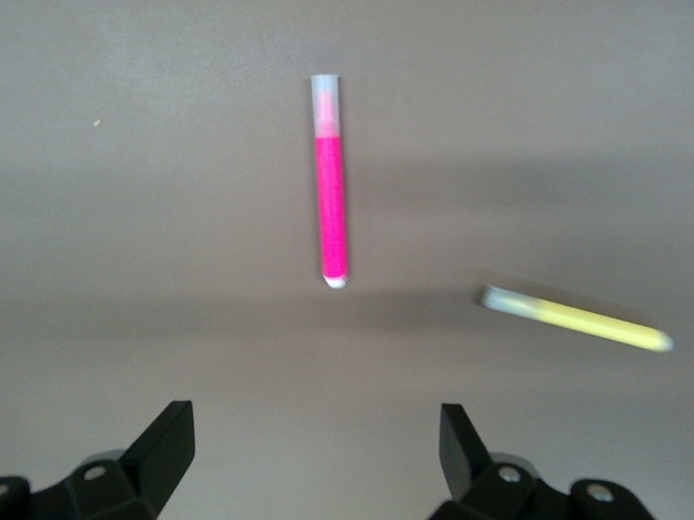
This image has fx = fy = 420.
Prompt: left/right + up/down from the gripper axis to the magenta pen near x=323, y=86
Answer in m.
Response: It's 0.004 m to the left and 0.154 m up.

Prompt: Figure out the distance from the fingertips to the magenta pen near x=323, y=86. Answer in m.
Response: Looks like 0.187 m.

